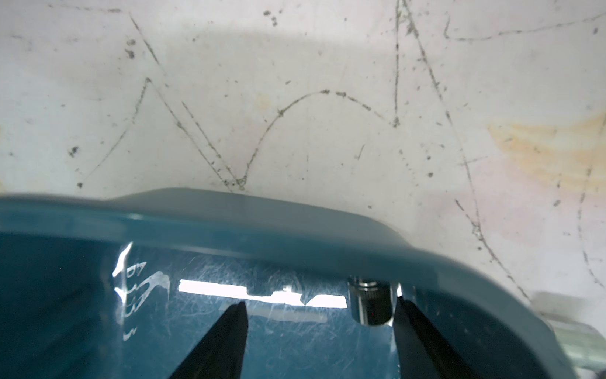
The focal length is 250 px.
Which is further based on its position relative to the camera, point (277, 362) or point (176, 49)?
point (277, 362)

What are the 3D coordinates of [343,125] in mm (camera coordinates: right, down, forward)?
(18, -26, 105)

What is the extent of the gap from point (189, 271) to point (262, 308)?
0.037 metres

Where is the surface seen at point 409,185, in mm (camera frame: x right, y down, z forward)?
(49, -2, 109)

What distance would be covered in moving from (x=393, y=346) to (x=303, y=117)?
0.353 feet

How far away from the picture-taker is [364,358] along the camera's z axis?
0.121 m

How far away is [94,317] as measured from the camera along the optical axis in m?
0.117

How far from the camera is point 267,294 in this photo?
11.8 cm

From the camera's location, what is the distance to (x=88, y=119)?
0.109 m

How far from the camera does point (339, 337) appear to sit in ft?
0.393

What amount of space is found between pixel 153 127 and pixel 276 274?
80 millimetres

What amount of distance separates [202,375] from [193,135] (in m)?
0.081

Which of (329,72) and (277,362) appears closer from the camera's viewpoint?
(329,72)

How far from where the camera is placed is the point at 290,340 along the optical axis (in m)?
0.122

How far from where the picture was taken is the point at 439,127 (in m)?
0.104

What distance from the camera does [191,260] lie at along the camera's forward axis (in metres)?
0.116
